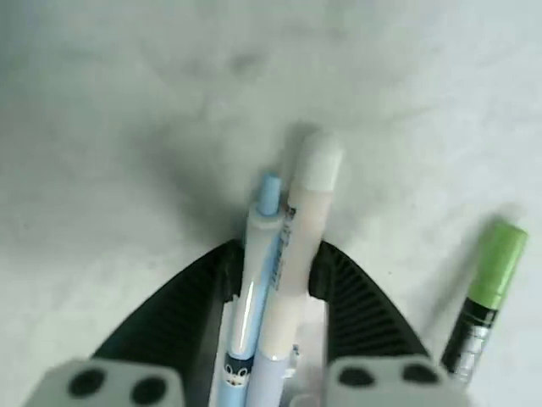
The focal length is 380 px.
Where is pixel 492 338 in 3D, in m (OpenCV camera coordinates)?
(0.079, 0.050, 0.142)

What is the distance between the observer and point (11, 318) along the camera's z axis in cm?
13.8

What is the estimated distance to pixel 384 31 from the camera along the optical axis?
101 millimetres

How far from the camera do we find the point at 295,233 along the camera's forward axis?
0.121 meters

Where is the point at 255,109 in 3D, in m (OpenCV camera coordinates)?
(-0.007, -0.027, 0.109)

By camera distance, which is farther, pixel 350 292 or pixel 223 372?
pixel 223 372

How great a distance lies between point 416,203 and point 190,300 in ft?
0.239

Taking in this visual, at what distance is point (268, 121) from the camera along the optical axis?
11.1 centimetres

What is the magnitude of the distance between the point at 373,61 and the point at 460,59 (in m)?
0.023

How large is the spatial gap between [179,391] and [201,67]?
0.080 meters

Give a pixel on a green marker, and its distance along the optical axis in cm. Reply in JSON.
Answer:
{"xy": [489, 284], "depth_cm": 12.7}

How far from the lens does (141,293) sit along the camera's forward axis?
0.440 feet

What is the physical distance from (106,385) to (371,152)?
88mm

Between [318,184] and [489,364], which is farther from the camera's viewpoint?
[489,364]

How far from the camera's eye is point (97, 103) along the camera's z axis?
10.8 centimetres

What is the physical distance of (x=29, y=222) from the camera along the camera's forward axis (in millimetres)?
123

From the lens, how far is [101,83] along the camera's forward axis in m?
0.106
